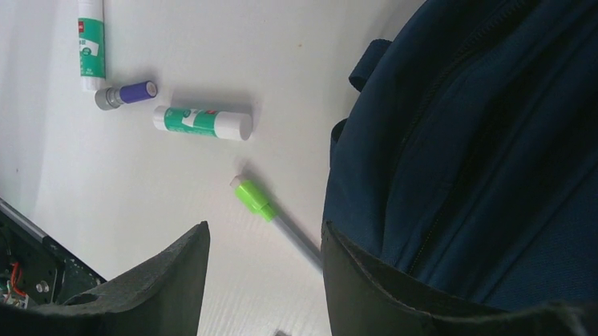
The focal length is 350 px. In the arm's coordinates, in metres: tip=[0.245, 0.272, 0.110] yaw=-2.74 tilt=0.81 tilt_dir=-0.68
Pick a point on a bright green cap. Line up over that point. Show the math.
Bright green cap: at (247, 192)
Where the gripper would land: (331, 190)
Offset right in the picture ≈ -0.059 m
Offset up in the picture ≈ -0.004 m
Picture right, in the arm's axes = (cos(yaw), sin(yaw)) = (cos(-2.74), sin(-2.74)) = (-0.920, -0.391)
Picture up, in the arm's axes = (-sin(yaw), cos(yaw)) = (0.391, -0.920)
Move = offset right · picture right + offset up · picture up = -0.059 · (-0.920, -0.391) + (-0.004) · (0.391, -0.920) = (0.053, 0.027) m
New position = tip + move = (0.245, 0.272) + (0.053, 0.027) = (0.298, 0.299) m
Length of the move = √(0.053² + 0.027²) = 0.059 m
Already lined up (within 0.02 m)? 0.059 ≥ 0.02, so no
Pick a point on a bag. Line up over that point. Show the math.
Bag: at (466, 184)
Where the gripper would land: (331, 190)
Offset right in the picture ≈ 0.077 m
Offset up in the picture ≈ 0.023 m
Picture right, in the arm's axes = (cos(yaw), sin(yaw)) = (cos(-2.74), sin(-2.74)) = (-0.920, -0.391)
Picture up, in the arm's axes = (-sin(yaw), cos(yaw)) = (0.391, -0.920)
Move = offset right · picture right + offset up · picture up = 0.077 · (-0.920, -0.391) + 0.023 · (0.391, -0.920) = (-0.062, -0.051) m
New position = tip + move = (0.245, 0.272) + (-0.062, -0.051) = (0.183, 0.221) m
Length of the move = √((-0.062)² + (-0.051)²) = 0.080 m
Already lined up (within 0.02 m)? 0.080 ≥ 0.02, so no
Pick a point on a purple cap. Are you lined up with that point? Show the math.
Purple cap: at (141, 91)
Where the gripper would land: (331, 190)
Offset right in the picture ≈ -0.158 m
Offset up in the picture ≈ 0.070 m
Picture right, in the arm's axes = (cos(yaw), sin(yaw)) = (cos(-2.74), sin(-2.74)) = (-0.920, -0.391)
Picture up, in the arm's axes = (-sin(yaw), cos(yaw)) = (0.391, -0.920)
Move = offset right · picture right + offset up · picture up = -0.158 · (-0.920, -0.391) + 0.070 · (0.391, -0.920) = (0.173, -0.003) m
New position = tip + move = (0.245, 0.272) + (0.173, -0.003) = (0.418, 0.269) m
Length of the move = √(0.173² + (-0.003)²) = 0.173 m
Lined up (within 0.02 m)? 0.173 ≥ 0.02, so no
